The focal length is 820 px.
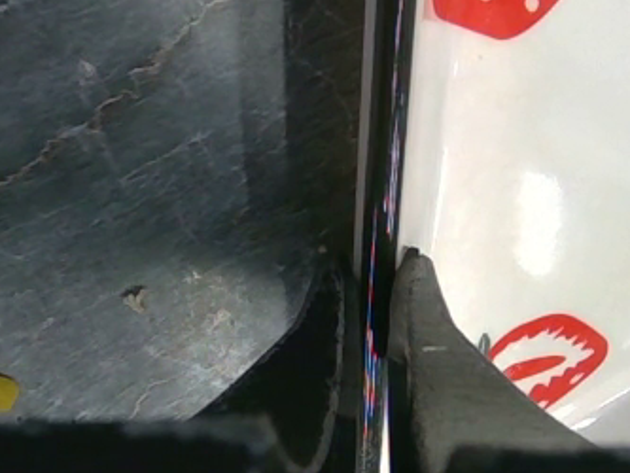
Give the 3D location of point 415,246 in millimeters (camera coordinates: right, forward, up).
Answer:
(20, 157, -2)

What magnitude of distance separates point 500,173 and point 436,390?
0.264 ft

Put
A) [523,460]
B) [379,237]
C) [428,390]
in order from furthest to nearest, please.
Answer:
[379,237]
[428,390]
[523,460]

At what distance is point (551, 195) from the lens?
172 millimetres

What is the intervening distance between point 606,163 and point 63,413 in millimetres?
120

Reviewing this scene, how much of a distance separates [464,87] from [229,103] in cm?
4.3

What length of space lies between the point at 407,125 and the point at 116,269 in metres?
0.052

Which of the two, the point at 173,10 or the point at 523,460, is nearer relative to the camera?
the point at 523,460

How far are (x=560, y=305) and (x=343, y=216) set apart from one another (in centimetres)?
8.2

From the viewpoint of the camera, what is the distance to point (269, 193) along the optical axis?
0.134m

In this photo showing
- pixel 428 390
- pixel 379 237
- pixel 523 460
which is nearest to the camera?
pixel 523 460

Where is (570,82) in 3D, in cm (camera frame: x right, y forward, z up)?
(4.9, 15.2, 3.0)

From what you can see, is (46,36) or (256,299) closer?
(46,36)

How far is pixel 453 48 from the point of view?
131 millimetres

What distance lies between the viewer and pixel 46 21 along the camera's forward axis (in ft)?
0.325

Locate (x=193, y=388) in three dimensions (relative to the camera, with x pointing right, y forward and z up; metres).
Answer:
(-0.022, 0.155, -0.028)

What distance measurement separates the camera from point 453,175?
5.95 inches

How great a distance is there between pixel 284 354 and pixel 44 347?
0.048 meters

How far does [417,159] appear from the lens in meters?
0.143

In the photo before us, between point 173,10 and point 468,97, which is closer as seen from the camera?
point 173,10

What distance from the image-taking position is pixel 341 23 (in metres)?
0.120

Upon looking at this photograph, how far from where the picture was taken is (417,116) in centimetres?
13.6

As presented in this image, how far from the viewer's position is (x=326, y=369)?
0.095 metres
